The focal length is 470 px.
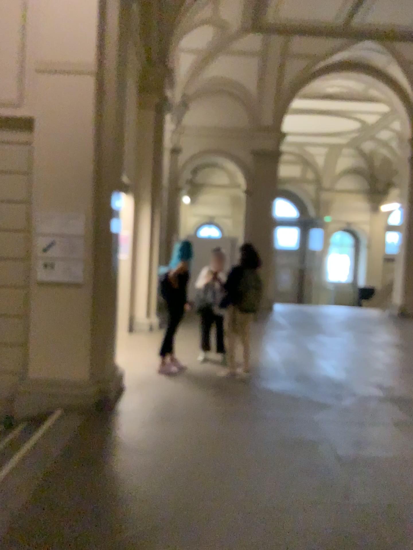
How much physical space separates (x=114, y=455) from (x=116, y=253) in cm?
203

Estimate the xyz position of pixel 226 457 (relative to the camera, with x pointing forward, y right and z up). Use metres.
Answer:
(3.49, 0.14, -1.37)

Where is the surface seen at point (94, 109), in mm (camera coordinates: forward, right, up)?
(4363, -1044, 1518)

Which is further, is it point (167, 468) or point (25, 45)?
point (25, 45)

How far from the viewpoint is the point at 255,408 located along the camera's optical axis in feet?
15.0

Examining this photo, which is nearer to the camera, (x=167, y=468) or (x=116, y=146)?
(x=167, y=468)

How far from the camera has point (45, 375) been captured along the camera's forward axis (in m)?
4.43

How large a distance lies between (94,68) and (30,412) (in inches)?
127

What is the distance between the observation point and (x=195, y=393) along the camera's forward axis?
4945 mm

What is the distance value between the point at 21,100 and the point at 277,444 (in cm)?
380

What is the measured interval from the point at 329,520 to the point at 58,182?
3.47m

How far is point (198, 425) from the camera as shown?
409 cm

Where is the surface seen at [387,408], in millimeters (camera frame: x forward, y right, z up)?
(4680, 1786, -1341)

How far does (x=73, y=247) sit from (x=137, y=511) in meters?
2.44

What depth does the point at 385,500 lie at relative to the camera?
9.86 ft

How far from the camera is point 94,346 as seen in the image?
4598mm

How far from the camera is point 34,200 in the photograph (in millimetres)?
4352

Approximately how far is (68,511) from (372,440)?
8.18ft

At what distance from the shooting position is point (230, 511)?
2779 millimetres

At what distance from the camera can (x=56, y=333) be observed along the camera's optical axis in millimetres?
4418
